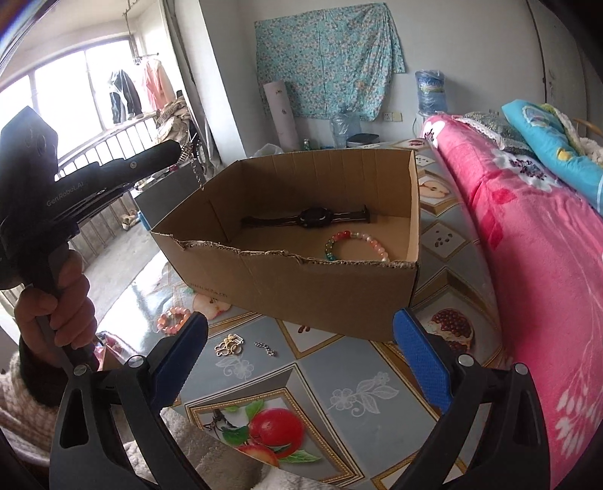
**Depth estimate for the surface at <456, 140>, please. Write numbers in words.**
forty-seven centimetres

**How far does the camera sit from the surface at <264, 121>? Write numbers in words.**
one hundred ninety-six centimetres

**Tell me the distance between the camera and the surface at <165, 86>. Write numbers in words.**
one hundred sixty-six centimetres

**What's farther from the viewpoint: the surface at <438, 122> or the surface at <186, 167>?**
the surface at <186, 167>

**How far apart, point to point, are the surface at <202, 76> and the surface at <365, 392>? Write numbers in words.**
two hundred seven centimetres

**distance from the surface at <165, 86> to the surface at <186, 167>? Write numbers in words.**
one hundred thirty-one centimetres

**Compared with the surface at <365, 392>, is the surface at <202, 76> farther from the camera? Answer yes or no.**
yes

